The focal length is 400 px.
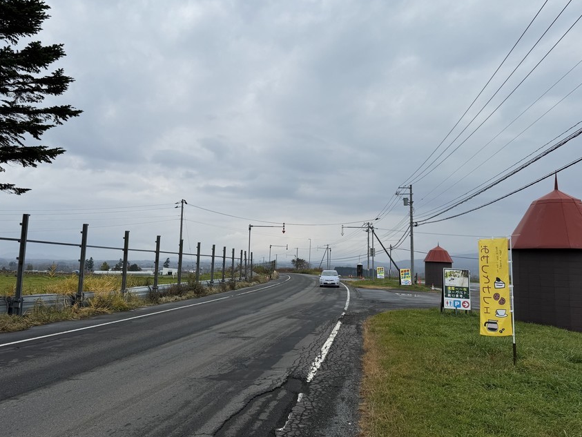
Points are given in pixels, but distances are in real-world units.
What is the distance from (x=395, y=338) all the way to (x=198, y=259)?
16.9m

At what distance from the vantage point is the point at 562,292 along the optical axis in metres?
12.1

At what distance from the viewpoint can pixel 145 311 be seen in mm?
14662

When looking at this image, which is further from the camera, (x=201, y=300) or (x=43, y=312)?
(x=201, y=300)

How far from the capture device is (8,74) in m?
10.5

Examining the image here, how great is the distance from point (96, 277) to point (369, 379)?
14.5 m

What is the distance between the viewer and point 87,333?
9726 mm

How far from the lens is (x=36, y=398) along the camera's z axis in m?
5.05

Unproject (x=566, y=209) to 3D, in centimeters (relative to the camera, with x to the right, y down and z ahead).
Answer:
(858, -30, 1278)

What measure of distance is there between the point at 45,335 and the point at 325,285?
28.3 m

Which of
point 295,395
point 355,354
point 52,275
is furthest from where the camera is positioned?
point 52,275

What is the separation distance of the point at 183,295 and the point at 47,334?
457 inches

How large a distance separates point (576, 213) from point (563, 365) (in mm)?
7512

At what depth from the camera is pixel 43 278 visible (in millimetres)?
22286

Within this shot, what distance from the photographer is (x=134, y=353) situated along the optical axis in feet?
25.4

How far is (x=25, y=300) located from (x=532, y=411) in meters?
12.3

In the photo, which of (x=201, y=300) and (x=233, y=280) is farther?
(x=233, y=280)

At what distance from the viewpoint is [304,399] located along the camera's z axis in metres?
5.50

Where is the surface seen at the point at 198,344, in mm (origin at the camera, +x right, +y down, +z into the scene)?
(-2043, 2740, 8862)

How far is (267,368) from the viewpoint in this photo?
23.0 ft

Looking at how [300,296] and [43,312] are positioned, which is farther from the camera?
[300,296]

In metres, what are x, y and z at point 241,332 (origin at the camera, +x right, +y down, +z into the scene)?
(-1.33, 2.98, 10.66)

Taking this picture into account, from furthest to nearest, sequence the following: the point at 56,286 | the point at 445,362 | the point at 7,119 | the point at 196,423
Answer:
the point at 56,286, the point at 7,119, the point at 445,362, the point at 196,423
